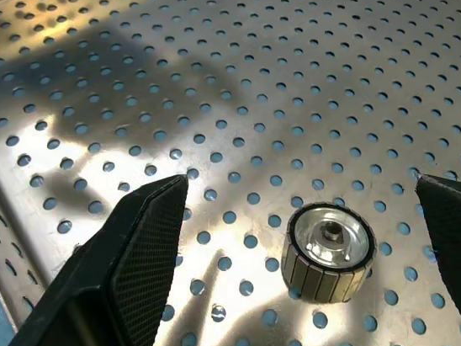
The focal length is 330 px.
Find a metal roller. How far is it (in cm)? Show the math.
Pixel: (330, 244)
Endpoints: (316, 300), (339, 206)
Apparent size = sqrt((339 - 316)^2 + (300 - 206)^2) = 97 px
Physical size ≈ 4.0 cm
Distance = focal length * physical size / apparent size = 330 * 4.0 / 97 = 13.6 cm
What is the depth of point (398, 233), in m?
0.16
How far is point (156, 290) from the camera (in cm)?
7.6
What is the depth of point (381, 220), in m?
0.16
